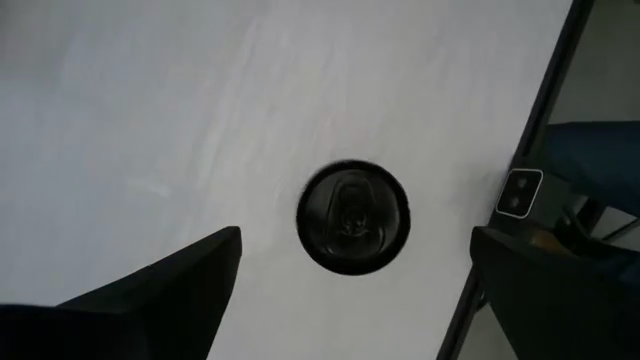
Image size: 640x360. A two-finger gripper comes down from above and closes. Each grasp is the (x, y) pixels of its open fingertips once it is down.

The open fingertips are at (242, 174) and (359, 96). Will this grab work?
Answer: No

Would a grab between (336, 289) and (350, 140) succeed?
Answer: Yes

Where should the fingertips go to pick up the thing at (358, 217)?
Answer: [[290, 251], [410, 176]]

